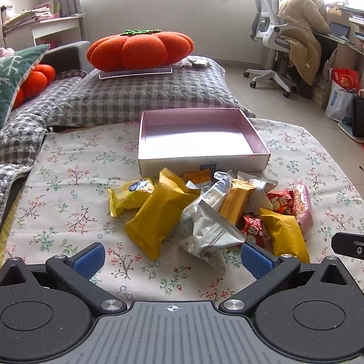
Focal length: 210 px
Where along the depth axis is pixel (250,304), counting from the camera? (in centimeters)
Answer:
5.9 cm
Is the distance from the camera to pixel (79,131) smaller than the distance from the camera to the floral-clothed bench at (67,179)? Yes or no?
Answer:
no
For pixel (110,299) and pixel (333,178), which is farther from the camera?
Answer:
pixel (333,178)
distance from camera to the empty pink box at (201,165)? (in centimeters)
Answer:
38.2 cm
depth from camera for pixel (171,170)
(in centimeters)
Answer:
38.5 cm
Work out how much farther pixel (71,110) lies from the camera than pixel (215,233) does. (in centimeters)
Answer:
24.2 cm
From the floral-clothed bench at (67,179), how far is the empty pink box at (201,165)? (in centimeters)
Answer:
27.2 cm
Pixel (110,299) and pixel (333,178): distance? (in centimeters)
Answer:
53.3 cm
